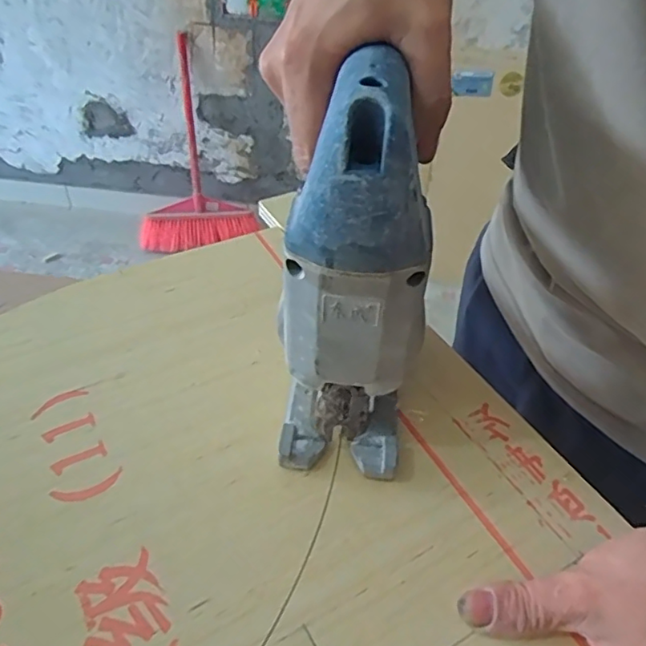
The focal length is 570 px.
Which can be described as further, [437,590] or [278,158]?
[278,158]

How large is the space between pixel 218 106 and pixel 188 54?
5.83 inches

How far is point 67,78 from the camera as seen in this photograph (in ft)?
5.022

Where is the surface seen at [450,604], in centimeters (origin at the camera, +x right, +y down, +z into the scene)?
(6.2, 13.8, 27.9)

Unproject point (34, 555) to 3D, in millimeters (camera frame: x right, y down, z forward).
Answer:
(-145, 117, 286)

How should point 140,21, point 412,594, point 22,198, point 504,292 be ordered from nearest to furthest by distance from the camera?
point 412,594 < point 504,292 < point 140,21 < point 22,198

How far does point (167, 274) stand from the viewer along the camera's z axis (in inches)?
17.53

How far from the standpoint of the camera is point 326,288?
0.251 meters

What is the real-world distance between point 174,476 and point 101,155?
1.585 metres

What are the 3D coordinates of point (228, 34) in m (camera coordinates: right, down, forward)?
(-0.238, -0.721, 1.424)

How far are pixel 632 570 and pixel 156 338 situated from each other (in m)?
0.307

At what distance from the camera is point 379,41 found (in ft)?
0.803

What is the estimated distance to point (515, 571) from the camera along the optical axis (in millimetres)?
291

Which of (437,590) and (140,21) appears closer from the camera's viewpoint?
(437,590)

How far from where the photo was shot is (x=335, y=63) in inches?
9.69

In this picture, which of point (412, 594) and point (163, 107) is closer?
point (412, 594)

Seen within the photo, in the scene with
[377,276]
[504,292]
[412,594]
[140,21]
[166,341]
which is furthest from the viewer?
[140,21]

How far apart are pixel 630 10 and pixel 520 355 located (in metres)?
0.316

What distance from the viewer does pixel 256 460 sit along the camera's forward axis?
0.331 m

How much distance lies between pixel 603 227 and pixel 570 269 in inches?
2.05

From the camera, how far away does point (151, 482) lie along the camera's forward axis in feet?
1.041

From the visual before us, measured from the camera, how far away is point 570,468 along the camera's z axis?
1.105 ft

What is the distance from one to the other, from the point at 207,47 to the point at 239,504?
1.408 meters
